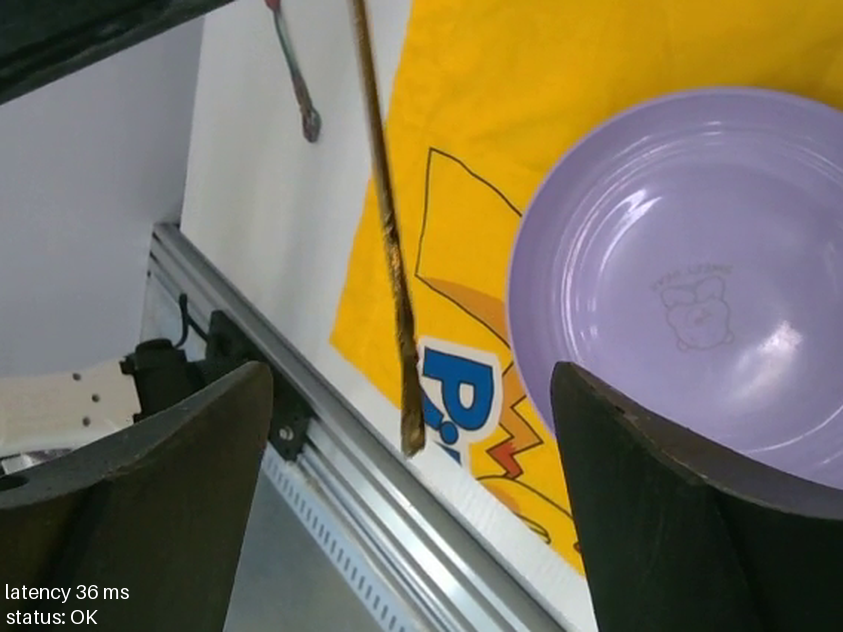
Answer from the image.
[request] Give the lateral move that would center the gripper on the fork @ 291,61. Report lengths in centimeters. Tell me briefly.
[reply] The left/right displacement of the fork @ 291,61 relative to the tool tip is 11.2 cm left.
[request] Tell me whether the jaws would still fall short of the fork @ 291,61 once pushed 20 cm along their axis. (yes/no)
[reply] yes
